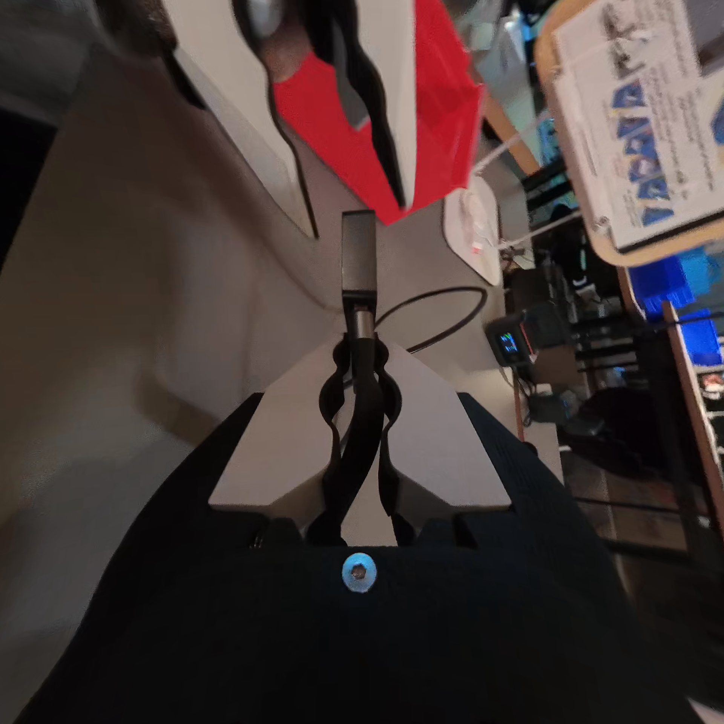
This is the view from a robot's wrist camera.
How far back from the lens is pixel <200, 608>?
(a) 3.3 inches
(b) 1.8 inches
b
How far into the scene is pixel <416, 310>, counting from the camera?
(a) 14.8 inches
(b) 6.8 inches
a
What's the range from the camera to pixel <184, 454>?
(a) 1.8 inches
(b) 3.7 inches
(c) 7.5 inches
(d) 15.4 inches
c
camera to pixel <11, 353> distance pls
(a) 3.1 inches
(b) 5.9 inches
b
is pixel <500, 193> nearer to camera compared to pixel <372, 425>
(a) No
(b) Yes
a
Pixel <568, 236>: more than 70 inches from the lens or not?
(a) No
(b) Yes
b
